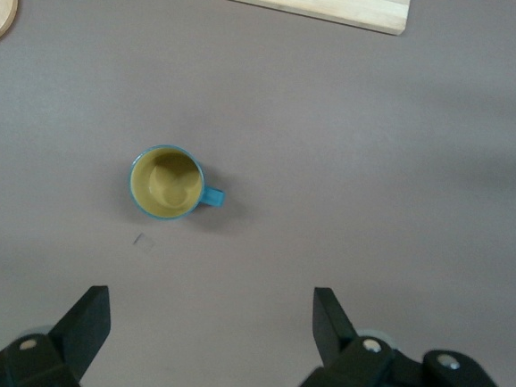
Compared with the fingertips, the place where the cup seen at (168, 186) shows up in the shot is higher.
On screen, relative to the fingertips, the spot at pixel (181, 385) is lower.
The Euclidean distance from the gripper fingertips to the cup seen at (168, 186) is 31.8 centimeters.
